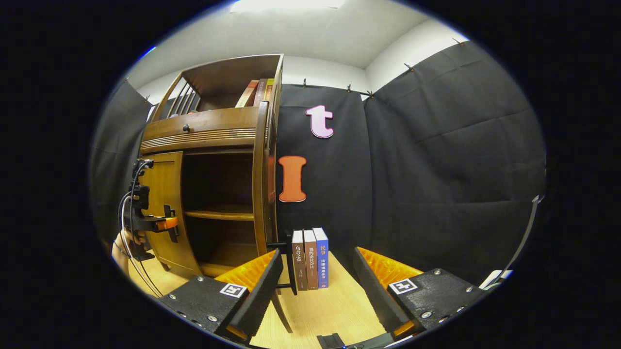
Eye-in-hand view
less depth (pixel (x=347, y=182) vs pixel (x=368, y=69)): Pixel (x=347, y=182).
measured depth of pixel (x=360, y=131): 1039 millimeters.
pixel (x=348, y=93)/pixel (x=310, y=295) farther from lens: Pixel (x=348, y=93).
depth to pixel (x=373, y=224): 966 millimeters.
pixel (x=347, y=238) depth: 953 millimeters.
